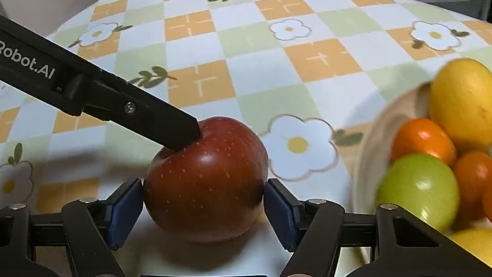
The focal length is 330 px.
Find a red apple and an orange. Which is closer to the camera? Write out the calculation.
Red apple: pixel (202, 193), depth ≈ 12.3 cm
Orange: pixel (420, 136), depth ≈ 15.3 cm
Compare the depths: 12.3 < 15.3
Closer: red apple
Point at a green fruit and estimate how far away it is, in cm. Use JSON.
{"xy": [420, 183], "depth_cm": 12.4}
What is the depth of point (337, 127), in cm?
21.7
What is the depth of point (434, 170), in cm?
12.4
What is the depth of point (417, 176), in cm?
12.6
